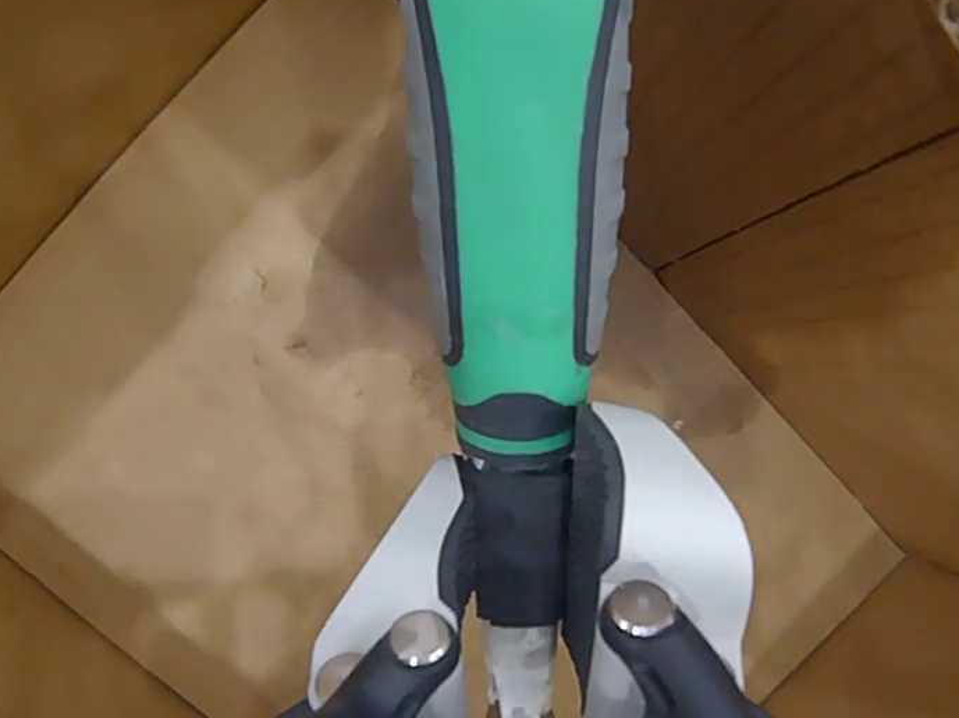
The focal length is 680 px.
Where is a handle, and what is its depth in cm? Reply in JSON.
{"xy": [518, 13], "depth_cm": 7.5}
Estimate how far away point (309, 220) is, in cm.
21.7
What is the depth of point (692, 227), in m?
0.180
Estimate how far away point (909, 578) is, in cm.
24.1
